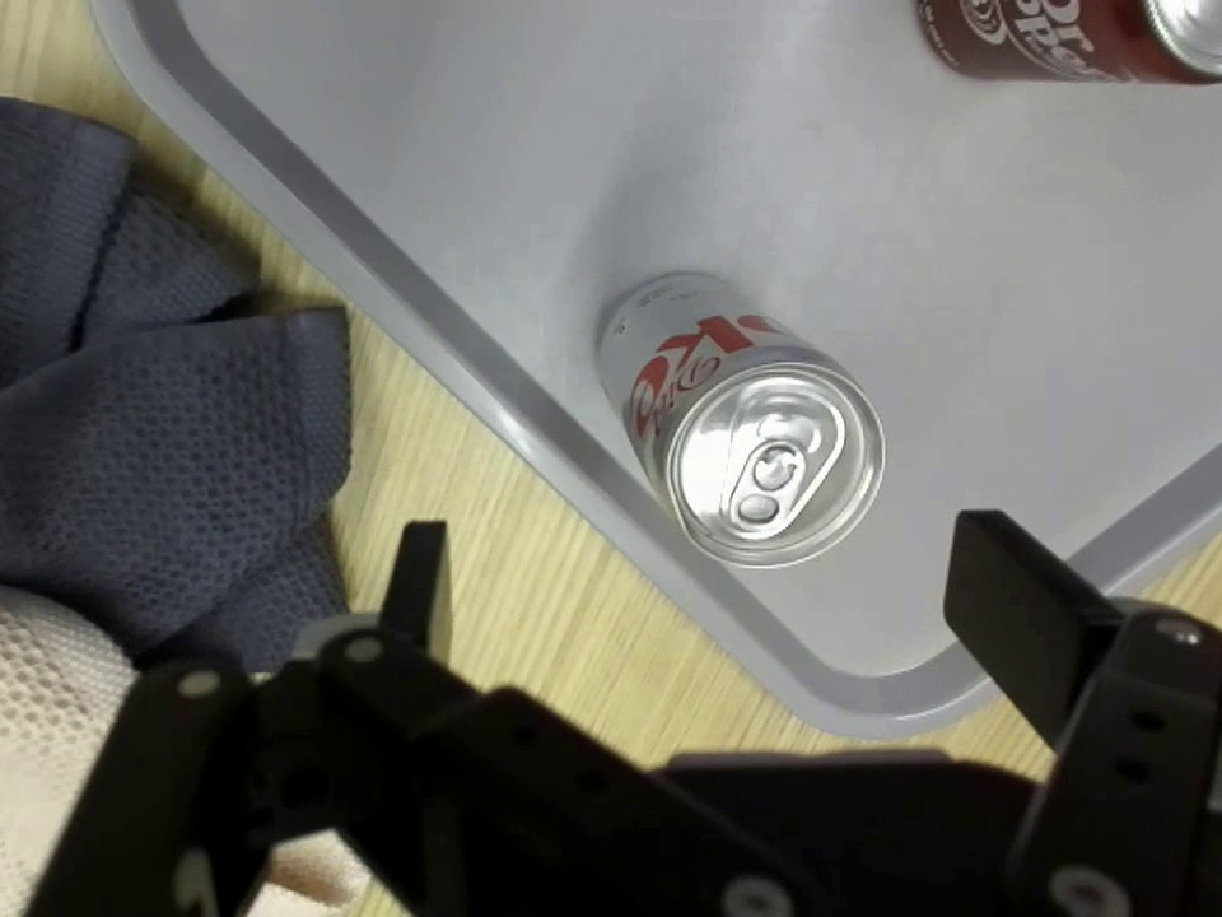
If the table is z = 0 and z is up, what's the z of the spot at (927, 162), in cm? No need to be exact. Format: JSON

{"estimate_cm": 0}

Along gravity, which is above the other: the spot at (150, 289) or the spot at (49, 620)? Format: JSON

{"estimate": "spot at (49, 620)"}

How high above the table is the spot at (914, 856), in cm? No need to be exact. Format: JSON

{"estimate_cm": 25}

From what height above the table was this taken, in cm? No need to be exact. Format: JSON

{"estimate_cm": 31}

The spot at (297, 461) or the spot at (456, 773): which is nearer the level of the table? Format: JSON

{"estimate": "spot at (297, 461)"}

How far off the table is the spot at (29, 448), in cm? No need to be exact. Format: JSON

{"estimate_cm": 5}

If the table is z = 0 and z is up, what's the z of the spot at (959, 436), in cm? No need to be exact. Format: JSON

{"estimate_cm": 0}

